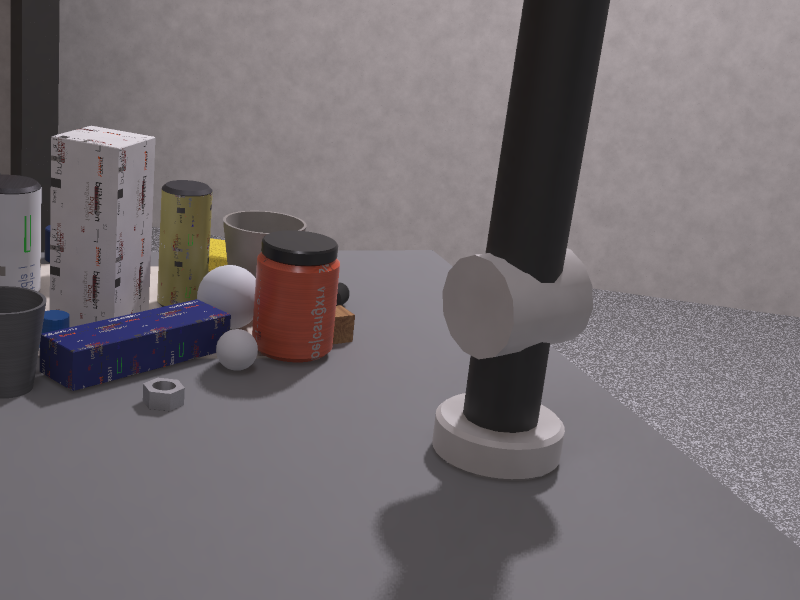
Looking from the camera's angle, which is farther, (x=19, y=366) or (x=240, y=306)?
(x=240, y=306)

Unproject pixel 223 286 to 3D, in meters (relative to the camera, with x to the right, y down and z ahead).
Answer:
(-0.179, -0.014, 1.207)

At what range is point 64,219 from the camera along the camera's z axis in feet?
3.767

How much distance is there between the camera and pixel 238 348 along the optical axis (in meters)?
1.128

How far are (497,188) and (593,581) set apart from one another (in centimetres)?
31.3

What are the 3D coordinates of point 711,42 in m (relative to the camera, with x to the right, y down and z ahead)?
(1.033, -0.854, 3.957)

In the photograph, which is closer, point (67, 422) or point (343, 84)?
point (67, 422)

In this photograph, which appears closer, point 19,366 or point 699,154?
point 19,366

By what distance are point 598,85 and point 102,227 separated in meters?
3.134

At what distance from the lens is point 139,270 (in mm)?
1193

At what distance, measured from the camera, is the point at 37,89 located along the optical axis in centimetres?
377.8

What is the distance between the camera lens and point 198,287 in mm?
1273

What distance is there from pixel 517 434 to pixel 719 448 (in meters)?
2.220

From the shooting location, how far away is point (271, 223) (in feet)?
4.451

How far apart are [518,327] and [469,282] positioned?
0.059m

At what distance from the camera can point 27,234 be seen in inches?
48.75

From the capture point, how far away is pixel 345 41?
4.116 metres
